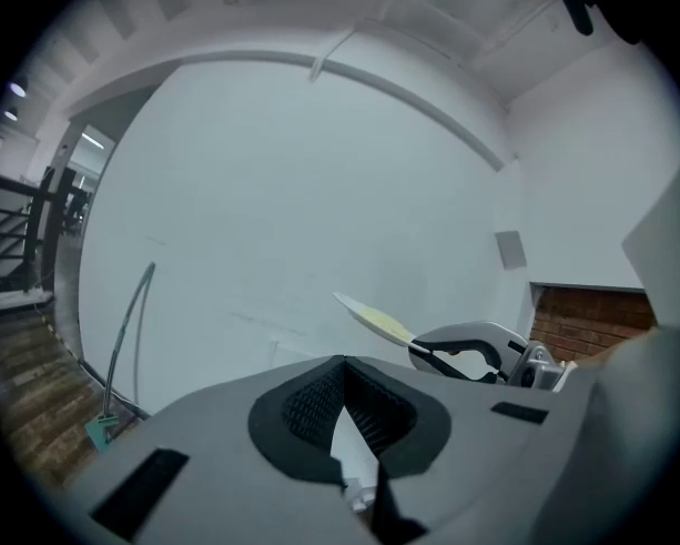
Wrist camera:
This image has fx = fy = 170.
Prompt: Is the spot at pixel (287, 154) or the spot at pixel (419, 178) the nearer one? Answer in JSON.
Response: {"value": "spot at pixel (287, 154)"}

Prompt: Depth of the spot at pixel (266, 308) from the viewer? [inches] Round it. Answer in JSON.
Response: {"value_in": 20}

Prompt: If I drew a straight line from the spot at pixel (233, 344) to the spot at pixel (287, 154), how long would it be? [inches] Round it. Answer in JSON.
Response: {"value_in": 27}

